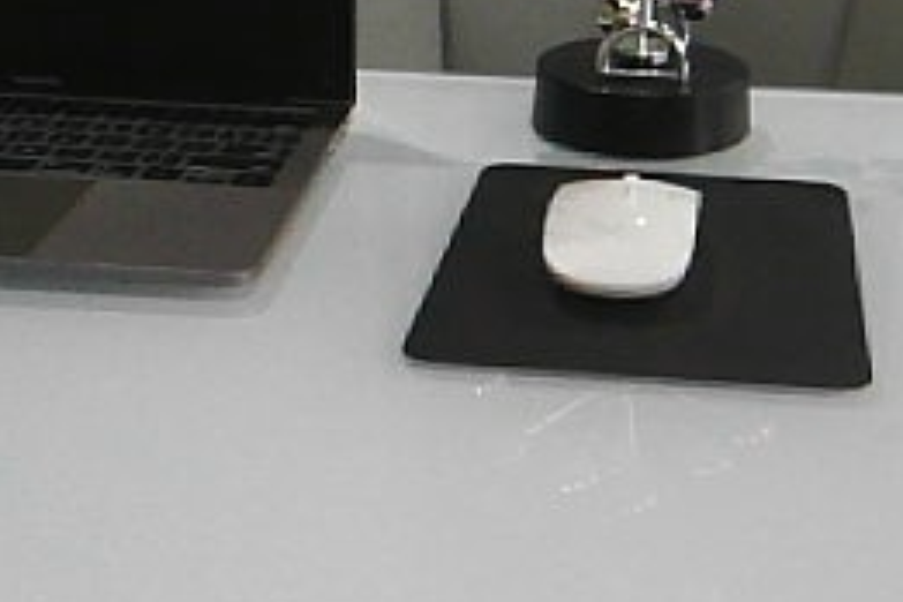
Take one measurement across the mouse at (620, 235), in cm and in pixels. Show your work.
True size ≈ 5.7 cm
Opposite edges: (543, 226), (694, 245)
Size in the image = sqrt((694 - 543)^2 + (245 - 226)^2) = 152 px
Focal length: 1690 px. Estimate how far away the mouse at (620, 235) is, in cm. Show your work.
Distance = focal length * true size / size in the image = 1690 * 5.7 / 152 = 63.4 cm
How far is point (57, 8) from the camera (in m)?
0.795
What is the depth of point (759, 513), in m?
0.498
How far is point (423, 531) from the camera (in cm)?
49.2
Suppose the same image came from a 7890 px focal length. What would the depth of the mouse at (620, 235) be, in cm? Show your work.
Distance = focal length * true size / size in the image = 7890 * 5.7 / 152 = 295.9 cm
